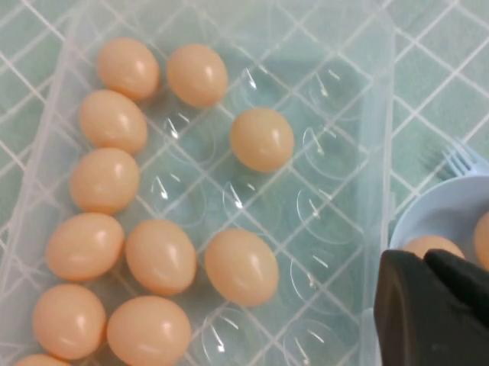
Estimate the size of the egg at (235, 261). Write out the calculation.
Actual size ≈ 5.4 cm
Opposite edges: (212, 238), (271, 297)
Size in pixels = √((271 - 212)² + (297 - 238)²) = 83 px
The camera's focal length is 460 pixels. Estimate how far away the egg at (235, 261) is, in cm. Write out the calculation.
Depth = focal length × actual size / size in pixels = 460 × 5.4 / 83 = 29.9 cm
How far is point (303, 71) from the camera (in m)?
0.382
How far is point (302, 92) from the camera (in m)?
0.375
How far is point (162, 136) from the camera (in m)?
0.376
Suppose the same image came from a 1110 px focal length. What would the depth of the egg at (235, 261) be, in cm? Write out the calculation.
Depth = focal length × actual size / size in pixels = 1110 × 5.4 / 83 = 72.2 cm
